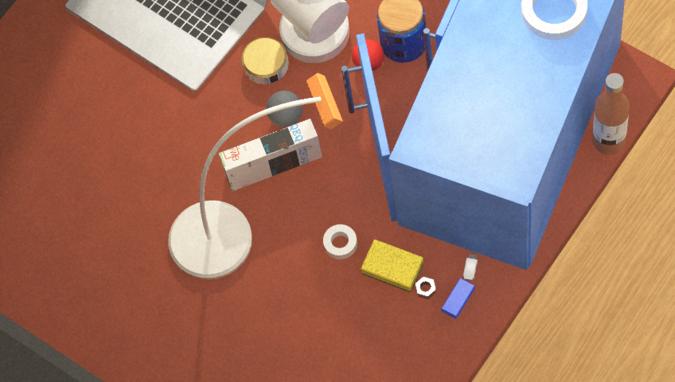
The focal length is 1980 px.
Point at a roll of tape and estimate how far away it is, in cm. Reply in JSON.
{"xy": [342, 251], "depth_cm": 350.5}
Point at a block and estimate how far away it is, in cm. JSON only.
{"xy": [458, 298], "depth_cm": 345.3}
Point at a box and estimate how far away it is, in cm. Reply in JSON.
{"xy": [271, 154], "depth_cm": 352.1}
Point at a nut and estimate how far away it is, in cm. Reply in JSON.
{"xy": [423, 282], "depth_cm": 347.6}
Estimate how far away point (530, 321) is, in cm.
434.1
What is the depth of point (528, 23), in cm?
334.3
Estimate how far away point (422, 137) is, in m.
3.295
